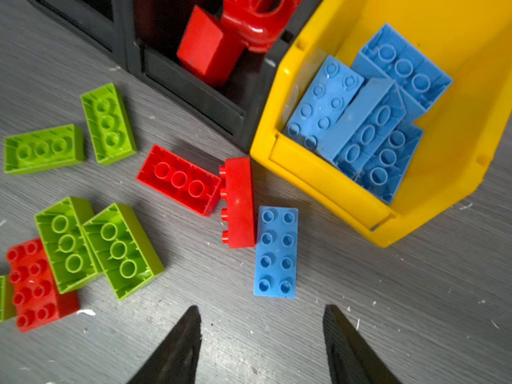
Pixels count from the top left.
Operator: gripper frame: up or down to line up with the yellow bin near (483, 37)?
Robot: up
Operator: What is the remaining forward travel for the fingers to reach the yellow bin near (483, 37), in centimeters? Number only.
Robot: 13.3
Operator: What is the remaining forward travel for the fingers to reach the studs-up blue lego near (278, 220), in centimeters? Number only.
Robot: 8.2
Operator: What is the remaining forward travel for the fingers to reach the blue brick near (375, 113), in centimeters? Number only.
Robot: 9.5
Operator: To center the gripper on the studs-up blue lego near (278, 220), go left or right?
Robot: right
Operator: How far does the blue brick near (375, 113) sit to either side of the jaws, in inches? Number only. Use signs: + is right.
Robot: +3.1
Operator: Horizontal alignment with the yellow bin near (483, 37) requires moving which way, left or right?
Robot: right
